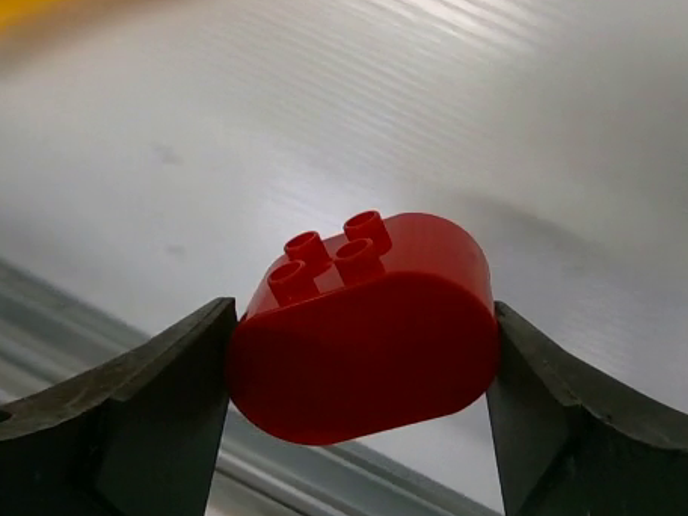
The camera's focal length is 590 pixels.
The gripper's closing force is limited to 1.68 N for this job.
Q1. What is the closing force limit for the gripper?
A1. The closing force limit is 1.68 N.

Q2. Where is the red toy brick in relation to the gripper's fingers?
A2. The red toy brick is between the two dark gripper fingers.

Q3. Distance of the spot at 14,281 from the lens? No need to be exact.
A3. Somewhere near 29 cm.

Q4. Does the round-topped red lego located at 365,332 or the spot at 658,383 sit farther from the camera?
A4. The farther one is the spot at 658,383.

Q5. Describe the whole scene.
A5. A gripper with two dark fingers holds a red toy brick with rounded ends and four studs. Behind it is a pale, shiny surface with a grey ridged edge running across the lower left. A bit of something yellow shows in the top-left corner.

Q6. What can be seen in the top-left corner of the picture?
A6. Part of a blurry yellow object

